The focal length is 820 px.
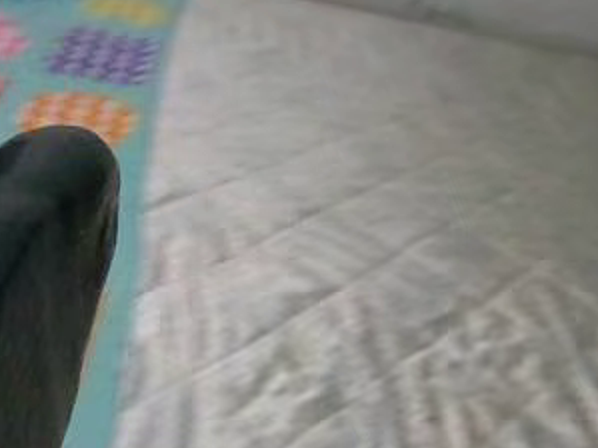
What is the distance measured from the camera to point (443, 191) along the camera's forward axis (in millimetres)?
946

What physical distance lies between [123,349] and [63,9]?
2.112 feet

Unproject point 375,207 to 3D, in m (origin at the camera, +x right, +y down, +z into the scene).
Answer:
(0.084, -0.020, 0.890)

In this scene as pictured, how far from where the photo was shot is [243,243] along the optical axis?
0.786m

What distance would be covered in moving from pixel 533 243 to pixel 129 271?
17.36 inches

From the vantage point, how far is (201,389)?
2.062ft

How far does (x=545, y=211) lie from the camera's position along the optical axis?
96.2cm

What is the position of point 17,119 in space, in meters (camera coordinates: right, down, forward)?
(-0.298, -0.112, 0.869)

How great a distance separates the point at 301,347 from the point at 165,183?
0.827 feet

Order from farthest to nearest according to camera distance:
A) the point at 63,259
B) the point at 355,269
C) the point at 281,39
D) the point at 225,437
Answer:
the point at 281,39, the point at 355,269, the point at 225,437, the point at 63,259

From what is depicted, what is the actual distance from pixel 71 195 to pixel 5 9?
1.089 metres

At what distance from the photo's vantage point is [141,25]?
1.138 meters

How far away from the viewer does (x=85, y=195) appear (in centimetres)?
8.8

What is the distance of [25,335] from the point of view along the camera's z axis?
2.96 inches

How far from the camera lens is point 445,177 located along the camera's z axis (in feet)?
3.200

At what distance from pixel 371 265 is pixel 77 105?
38.3 centimetres

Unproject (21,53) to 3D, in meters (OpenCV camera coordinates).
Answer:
(-0.338, -0.209, 0.987)

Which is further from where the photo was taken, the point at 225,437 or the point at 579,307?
the point at 579,307

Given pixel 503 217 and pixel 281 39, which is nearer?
pixel 503 217

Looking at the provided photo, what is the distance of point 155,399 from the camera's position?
0.613 metres

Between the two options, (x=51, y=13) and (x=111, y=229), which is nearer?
(x=111, y=229)

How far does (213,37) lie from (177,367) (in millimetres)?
654

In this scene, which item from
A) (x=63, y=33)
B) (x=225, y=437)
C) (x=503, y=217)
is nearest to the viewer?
(x=225, y=437)
